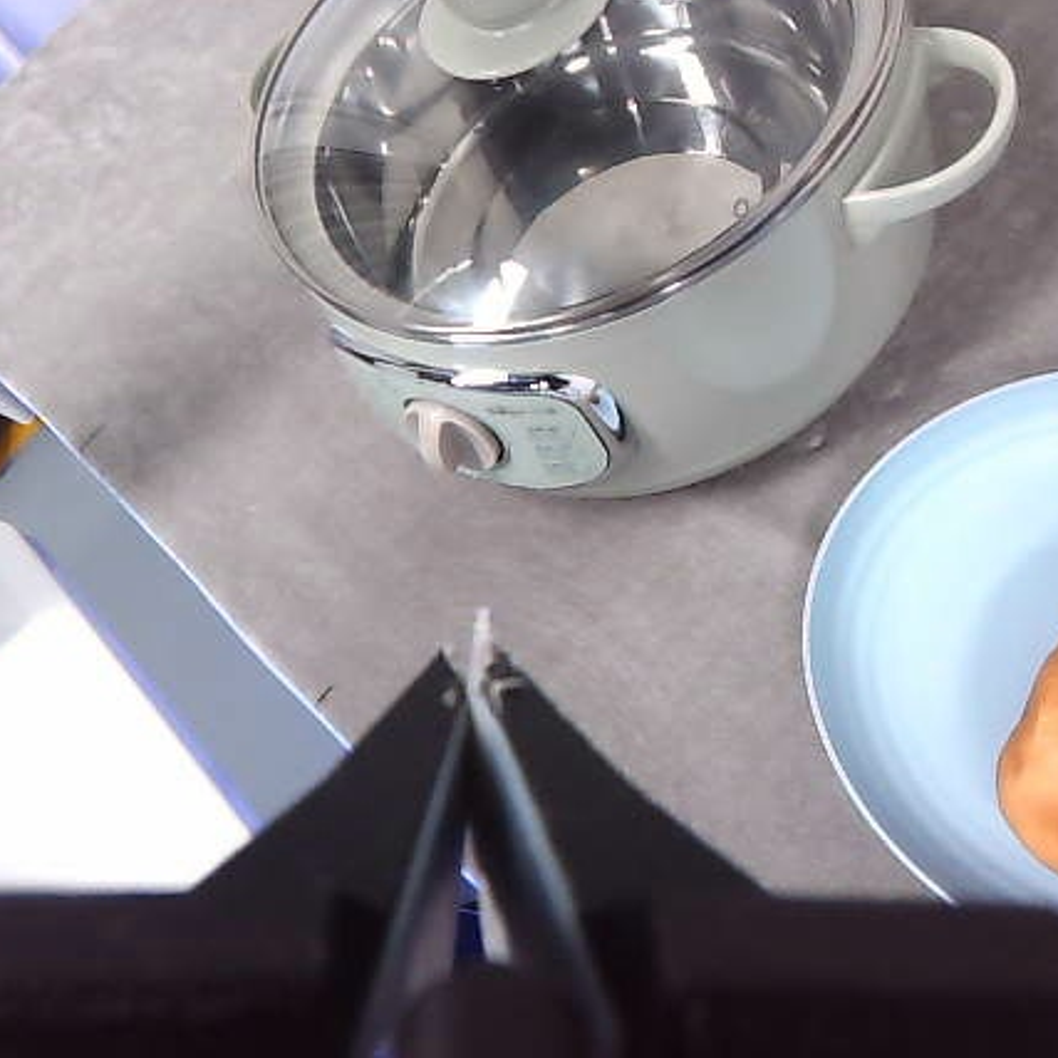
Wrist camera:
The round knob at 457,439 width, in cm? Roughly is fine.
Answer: 4
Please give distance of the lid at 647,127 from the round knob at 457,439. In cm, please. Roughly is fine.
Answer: 20
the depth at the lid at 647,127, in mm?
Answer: 524
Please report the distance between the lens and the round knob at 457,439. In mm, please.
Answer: 418
